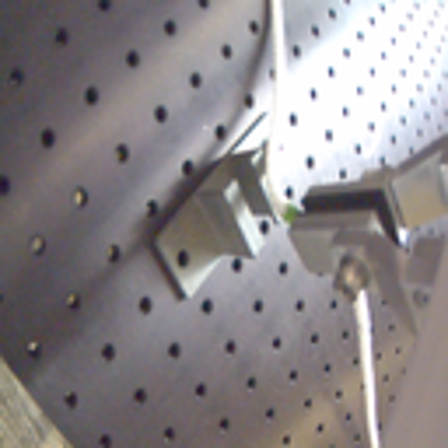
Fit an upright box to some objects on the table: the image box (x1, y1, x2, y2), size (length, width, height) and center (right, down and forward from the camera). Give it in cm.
1. metal bracket: [158, 150, 273, 298]; [5.4, 2.9, 2.9]; [-0.3, 0.1, 17.8] cm

